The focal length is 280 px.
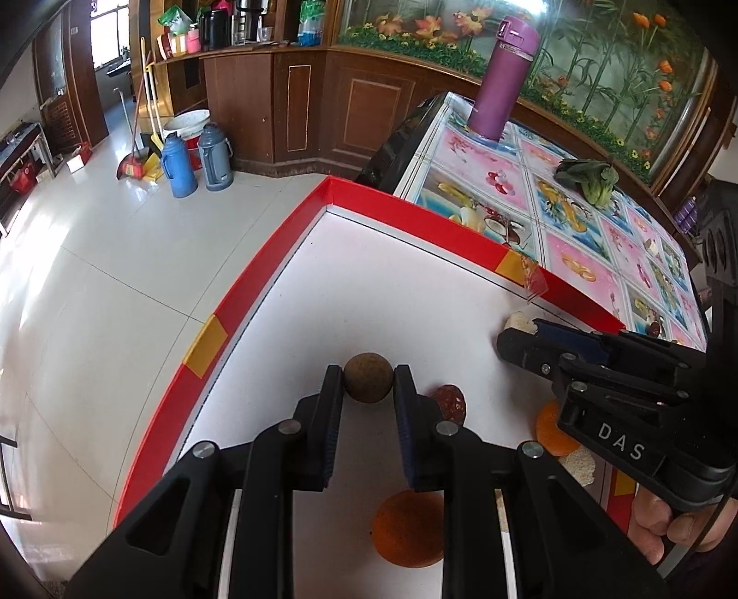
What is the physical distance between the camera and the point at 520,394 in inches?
5.59

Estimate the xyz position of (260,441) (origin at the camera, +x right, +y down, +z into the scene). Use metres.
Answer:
(-0.029, 0.038, 0.068)

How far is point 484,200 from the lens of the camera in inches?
10.24

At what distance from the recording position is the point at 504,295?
18.1 centimetres

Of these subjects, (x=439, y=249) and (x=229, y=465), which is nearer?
(x=229, y=465)

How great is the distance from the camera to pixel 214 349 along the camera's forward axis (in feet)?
0.368

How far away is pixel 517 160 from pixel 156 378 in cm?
115.8

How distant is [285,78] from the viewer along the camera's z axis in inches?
36.56

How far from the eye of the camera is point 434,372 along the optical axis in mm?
141

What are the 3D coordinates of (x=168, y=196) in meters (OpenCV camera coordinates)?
(-1.106, -0.601, 1.220)

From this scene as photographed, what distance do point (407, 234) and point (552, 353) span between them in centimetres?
11.6

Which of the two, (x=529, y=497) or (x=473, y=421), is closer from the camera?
(x=529, y=497)

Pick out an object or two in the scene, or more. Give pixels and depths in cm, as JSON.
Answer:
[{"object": "dark red date", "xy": [450, 402], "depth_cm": 11.7}, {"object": "round brown fruit", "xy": [368, 379], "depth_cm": 11.2}, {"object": "red-rimmed tray", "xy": [258, 304], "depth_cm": 14.1}, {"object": "orange fruit", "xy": [408, 530], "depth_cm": 7.3}]

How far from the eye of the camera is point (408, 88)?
95.5 centimetres

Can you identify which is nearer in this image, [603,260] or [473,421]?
[473,421]

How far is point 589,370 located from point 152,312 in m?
1.227

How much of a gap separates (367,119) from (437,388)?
136.2 centimetres

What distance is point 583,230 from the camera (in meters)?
0.288
